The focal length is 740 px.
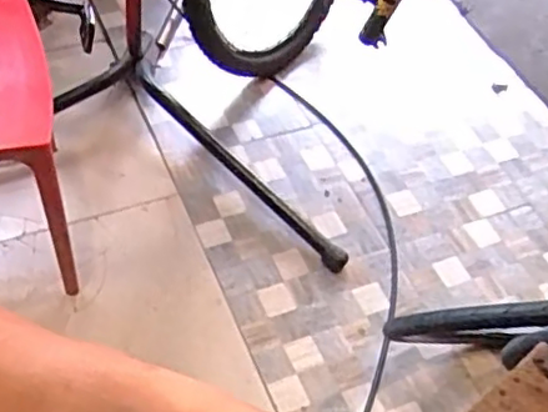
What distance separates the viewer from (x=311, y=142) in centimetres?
186.4

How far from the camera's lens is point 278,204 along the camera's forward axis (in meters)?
1.725

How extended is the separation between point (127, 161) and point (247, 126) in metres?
0.322

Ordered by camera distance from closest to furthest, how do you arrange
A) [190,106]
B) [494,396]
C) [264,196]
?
1. [494,396]
2. [264,196]
3. [190,106]

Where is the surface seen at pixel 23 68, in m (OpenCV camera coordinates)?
(-0.464, -0.255, 1.318)

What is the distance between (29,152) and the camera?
1204mm

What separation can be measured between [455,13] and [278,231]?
0.954 m

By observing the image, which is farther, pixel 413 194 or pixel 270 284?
pixel 413 194

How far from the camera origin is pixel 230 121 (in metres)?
1.938

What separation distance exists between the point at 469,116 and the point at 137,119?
0.903 meters

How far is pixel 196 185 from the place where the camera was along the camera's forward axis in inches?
69.50

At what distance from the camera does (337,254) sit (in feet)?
5.452

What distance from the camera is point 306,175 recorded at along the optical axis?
179.2cm

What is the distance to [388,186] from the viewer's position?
1.808m

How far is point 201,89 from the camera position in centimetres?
193.9

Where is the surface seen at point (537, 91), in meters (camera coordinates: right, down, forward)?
(0.719, -0.316, 2.054)

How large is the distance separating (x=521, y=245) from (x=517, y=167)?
22.6 cm

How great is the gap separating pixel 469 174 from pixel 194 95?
0.730 m

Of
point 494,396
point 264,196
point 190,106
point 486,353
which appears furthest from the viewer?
point 190,106

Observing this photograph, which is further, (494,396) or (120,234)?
(120,234)

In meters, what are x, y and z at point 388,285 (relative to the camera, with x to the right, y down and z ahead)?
(0.247, 0.170, 1.637)

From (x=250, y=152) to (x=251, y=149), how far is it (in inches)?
0.66
